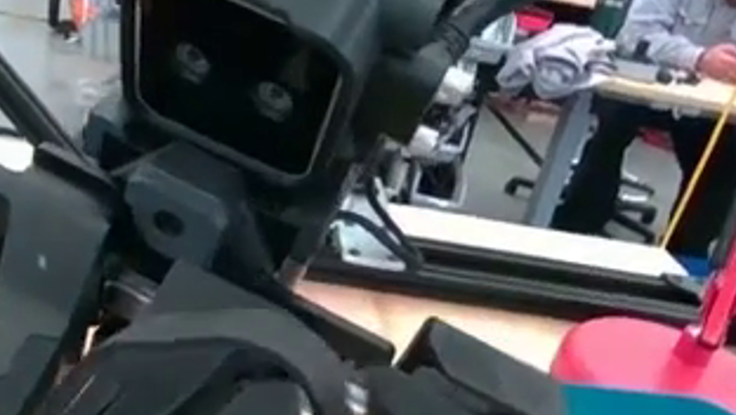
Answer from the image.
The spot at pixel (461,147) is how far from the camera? Approximately 218.5 centimeters
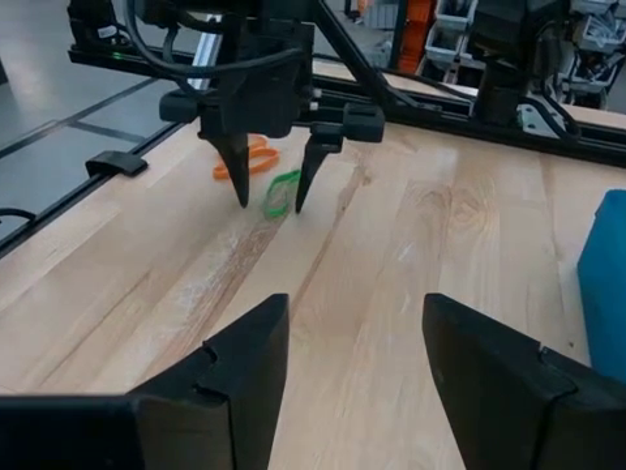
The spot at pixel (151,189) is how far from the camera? Approximately 40.8 centimeters
